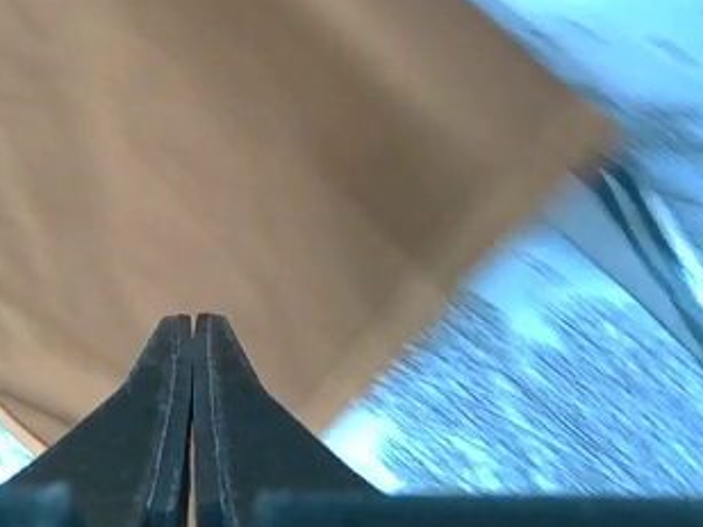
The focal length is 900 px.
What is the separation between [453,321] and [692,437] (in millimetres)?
47

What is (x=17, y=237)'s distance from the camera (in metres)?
0.249

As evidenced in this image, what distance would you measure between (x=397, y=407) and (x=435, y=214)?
5.4cm

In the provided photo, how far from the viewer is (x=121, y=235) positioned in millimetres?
225

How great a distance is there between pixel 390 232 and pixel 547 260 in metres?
0.031

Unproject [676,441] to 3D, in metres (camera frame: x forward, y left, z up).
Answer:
(0.177, -0.059, -0.032)

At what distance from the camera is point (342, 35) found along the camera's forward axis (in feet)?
0.539

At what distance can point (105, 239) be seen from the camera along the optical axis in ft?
0.751

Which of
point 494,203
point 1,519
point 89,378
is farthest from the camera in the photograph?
point 89,378

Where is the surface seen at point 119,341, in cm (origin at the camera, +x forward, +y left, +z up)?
(24.9, 6.6, -2.2)

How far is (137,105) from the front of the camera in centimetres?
19.8

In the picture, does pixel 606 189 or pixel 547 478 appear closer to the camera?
pixel 606 189

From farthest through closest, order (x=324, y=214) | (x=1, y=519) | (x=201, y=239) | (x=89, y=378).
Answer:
(x=89, y=378) → (x=201, y=239) → (x=324, y=214) → (x=1, y=519)

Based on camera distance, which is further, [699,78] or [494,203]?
[494,203]

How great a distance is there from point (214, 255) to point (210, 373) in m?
0.099

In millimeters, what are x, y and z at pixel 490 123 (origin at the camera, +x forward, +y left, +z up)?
(160, -23, 24)

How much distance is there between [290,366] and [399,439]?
0.031 meters

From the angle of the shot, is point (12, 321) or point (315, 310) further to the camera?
point (12, 321)

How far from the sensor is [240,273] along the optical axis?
21.1 cm

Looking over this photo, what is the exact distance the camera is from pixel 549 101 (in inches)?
6.02

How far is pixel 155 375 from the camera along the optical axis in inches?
4.41

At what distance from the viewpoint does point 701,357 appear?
0.165 metres

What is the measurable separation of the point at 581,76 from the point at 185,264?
0.356ft
